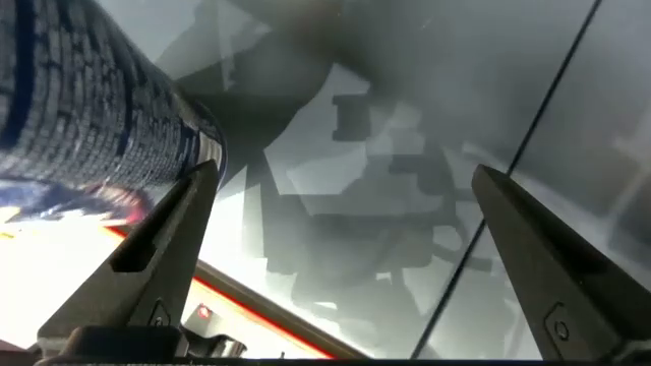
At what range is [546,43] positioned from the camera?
215mm

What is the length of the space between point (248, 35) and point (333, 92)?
61 millimetres

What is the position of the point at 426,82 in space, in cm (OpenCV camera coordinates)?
(6.2, -6.0, 20.5)

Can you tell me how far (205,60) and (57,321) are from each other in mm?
167

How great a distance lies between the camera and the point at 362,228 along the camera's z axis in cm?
19.1

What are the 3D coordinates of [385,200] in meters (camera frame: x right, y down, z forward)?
(0.035, 0.011, 0.193)

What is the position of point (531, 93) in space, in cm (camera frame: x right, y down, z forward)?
(12.9, -5.5, 20.9)

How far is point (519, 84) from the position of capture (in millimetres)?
209

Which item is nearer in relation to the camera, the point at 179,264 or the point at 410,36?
the point at 179,264

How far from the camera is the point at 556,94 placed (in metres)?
0.210

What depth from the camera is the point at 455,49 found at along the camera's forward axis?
210 mm

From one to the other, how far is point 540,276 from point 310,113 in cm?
14.4

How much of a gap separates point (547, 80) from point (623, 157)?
0.065 metres

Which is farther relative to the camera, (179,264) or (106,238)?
(106,238)

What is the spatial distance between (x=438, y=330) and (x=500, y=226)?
0.104 metres

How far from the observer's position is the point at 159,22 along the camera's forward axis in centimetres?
20.0

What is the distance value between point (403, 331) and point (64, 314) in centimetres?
16.0

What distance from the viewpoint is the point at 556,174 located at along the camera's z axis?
0.665ft

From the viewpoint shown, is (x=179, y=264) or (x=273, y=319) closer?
(x=179, y=264)

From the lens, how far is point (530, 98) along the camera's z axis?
8.20 inches

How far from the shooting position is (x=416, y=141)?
0.655 feet
